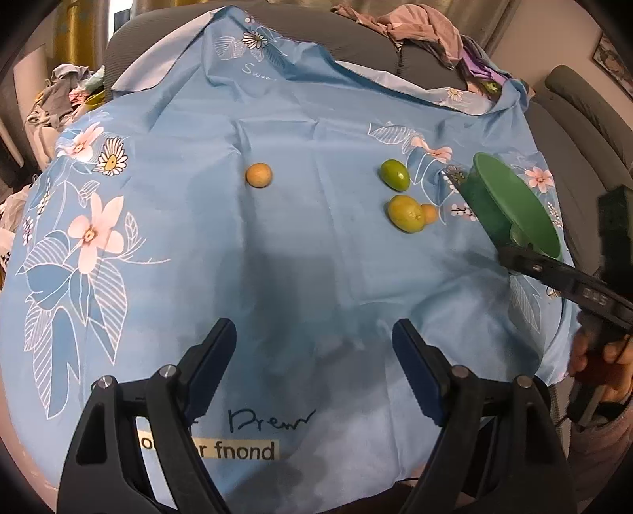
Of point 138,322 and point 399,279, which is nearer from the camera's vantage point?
point 138,322

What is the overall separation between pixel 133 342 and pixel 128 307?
0.028 metres

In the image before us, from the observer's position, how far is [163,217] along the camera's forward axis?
0.193 m

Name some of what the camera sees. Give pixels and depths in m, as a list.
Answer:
- larger yellow-green fruit (406,214): 0.243 m
- small tan round fruit (259,175): 0.230 m
- green oval fruit (395,174): 0.281 m
- blue floral cloth (301,245): 0.217 m
- green plastic bowl (514,206): 0.336 m

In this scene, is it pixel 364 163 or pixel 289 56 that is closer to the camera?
pixel 364 163

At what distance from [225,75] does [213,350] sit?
503 mm

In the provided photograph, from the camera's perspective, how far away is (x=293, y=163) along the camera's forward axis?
0.276 metres

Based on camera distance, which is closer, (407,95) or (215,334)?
(215,334)

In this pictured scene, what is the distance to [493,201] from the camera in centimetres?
23.2

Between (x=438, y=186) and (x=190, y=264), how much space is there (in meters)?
0.322

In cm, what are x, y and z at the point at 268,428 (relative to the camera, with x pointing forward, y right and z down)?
(12.2, -3.0, 10.7)

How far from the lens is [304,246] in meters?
0.218

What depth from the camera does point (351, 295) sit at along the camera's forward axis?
202mm

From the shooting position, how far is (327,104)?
1.266 ft

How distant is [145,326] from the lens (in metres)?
0.142

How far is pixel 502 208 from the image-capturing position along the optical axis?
0.220 metres

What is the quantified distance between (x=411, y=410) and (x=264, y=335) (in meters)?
0.126

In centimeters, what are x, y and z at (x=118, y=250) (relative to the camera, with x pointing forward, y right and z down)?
(16.4, -17.9, -0.7)
